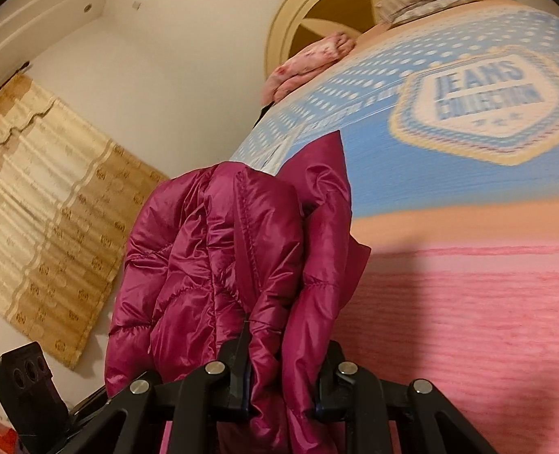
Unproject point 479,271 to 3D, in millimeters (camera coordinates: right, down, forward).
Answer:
(136, 26, 129)

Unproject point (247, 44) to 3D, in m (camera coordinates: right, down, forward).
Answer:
(-0.216, -1.301, 1.416)

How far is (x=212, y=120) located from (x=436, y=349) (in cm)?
212.4

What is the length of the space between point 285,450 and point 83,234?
160.3 centimetres

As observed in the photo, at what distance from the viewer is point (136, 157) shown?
4.638 feet

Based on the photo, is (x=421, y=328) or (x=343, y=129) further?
(x=343, y=129)

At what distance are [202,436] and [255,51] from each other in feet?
6.304

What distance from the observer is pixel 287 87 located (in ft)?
3.626

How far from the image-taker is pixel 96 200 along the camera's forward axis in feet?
4.048

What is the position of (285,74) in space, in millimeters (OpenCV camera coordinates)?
(28, -750, 1067)

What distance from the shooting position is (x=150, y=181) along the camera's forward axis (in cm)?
146.1

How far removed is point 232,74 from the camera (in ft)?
5.522

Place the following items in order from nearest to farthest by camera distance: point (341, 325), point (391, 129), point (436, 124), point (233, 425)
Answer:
point (233, 425) → point (341, 325) → point (436, 124) → point (391, 129)

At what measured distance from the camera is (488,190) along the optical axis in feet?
0.506

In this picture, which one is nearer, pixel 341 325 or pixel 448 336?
pixel 448 336

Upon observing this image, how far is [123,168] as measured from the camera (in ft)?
4.448

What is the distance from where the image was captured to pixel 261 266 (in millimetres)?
102

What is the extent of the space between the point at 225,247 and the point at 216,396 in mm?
79

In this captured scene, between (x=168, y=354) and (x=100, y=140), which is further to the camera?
(x=100, y=140)

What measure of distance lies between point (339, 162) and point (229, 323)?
96 mm

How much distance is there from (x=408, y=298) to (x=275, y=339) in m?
0.124

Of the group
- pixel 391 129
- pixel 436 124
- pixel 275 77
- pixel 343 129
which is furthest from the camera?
pixel 275 77

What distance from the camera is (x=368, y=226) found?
0.239 meters
